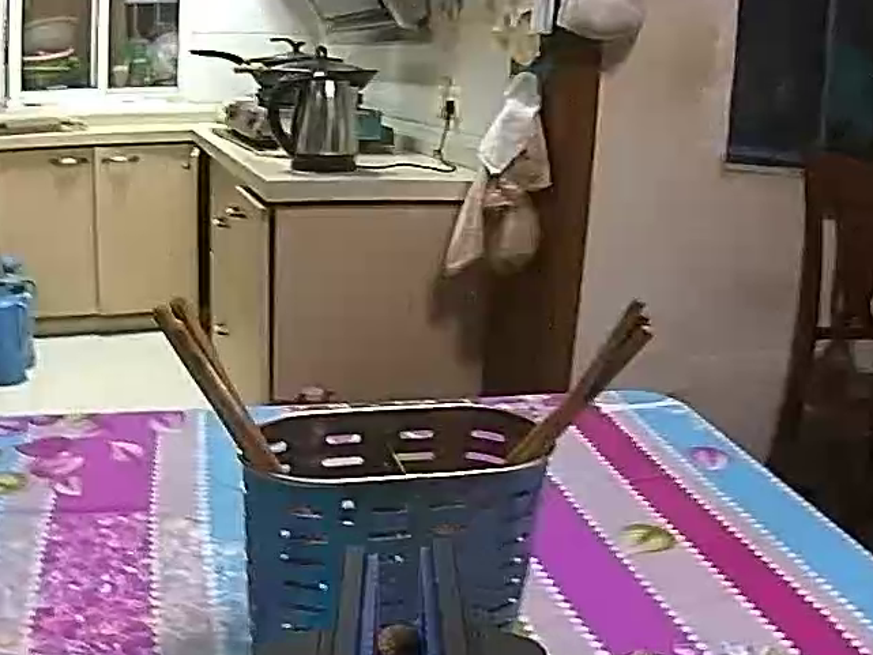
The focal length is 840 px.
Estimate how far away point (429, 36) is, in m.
2.285
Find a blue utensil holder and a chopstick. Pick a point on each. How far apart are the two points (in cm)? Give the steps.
Blue utensil holder: at (383, 480), depth ≈ 37.2 cm
Chopstick: at (633, 326), depth ≈ 37.6 cm
Gap across the image ≈ 13.4 cm
Depth gap = 37.6 - 37.2 = 0.4 cm
Straight-line distance = sqrt(gap across the image^2 + depth gap^2) = sqrt(13.4^2 + 0.4^2) = 13.4 cm
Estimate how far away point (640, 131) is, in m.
1.622
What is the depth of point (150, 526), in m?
0.567
